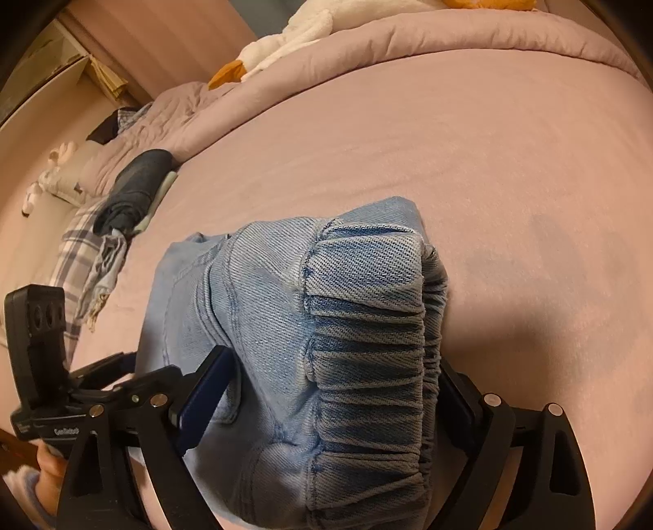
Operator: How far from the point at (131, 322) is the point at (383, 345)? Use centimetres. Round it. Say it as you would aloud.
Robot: thirty-four centimetres
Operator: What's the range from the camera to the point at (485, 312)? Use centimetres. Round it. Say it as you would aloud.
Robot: ten centimetres
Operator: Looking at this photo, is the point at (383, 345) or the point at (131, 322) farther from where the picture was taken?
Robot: the point at (131, 322)
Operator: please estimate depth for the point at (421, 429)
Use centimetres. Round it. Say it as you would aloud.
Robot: seven centimetres
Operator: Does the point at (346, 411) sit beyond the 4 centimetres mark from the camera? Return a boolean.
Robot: true
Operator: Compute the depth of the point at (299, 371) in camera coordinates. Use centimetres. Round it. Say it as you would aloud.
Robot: eight centimetres
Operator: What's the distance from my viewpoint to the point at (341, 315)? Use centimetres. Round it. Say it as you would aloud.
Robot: seven centimetres
